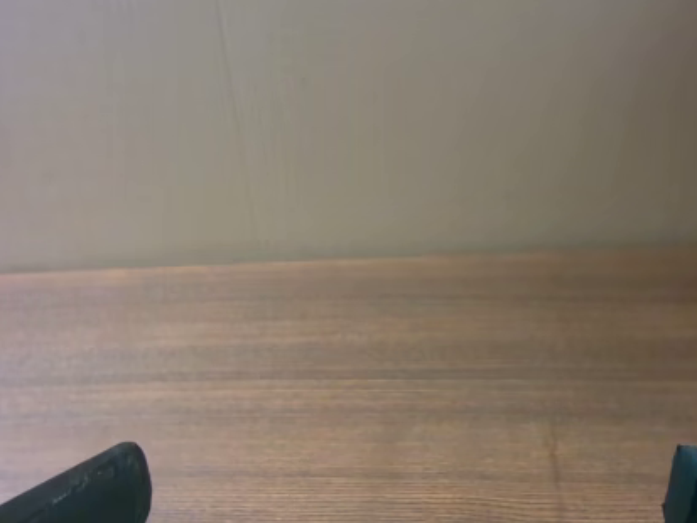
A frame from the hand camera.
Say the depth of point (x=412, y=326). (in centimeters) 48.7 cm
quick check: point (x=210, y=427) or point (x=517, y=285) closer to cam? point (x=210, y=427)
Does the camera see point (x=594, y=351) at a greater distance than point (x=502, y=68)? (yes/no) no
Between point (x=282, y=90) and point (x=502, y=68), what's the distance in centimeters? 22.9 cm
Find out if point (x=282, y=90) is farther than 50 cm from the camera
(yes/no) yes
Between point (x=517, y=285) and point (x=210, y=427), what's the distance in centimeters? 30.9 cm
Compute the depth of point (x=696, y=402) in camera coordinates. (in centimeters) 34.7 cm
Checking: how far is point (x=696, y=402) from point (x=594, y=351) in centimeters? 8.4 cm
